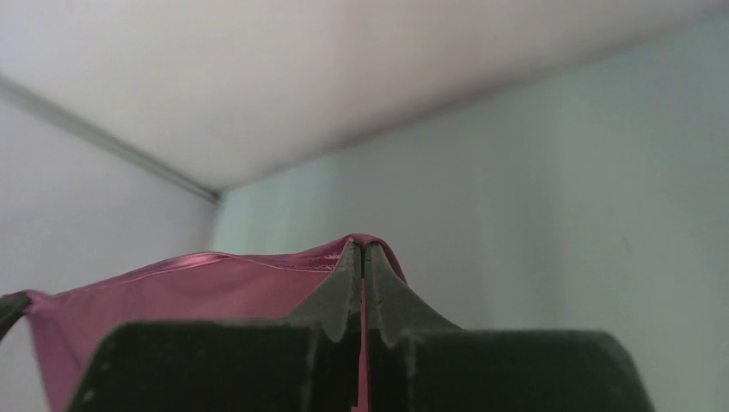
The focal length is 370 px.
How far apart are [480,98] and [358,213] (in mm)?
300

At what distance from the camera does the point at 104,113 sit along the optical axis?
744 millimetres

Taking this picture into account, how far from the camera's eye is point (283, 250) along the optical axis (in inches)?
30.12

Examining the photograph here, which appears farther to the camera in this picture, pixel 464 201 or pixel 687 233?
pixel 464 201

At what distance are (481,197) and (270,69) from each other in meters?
0.411

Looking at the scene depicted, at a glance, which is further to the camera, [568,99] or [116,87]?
[116,87]

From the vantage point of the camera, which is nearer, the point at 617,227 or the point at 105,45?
the point at 617,227

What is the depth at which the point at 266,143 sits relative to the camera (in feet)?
2.686

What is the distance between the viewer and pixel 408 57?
1.969 feet

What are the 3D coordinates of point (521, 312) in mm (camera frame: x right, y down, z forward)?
(197, 136, 474)

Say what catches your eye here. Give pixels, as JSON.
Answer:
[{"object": "napkin", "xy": [180, 296]}]

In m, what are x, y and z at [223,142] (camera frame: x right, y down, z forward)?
(-0.319, -0.141, 0.820)

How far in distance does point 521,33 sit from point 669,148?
10.07 inches

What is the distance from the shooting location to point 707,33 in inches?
19.35

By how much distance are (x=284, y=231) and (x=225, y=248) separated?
19.0 cm

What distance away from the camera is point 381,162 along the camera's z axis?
2.351 feet

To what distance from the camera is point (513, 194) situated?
21.44 inches

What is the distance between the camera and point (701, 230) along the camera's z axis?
0.408m
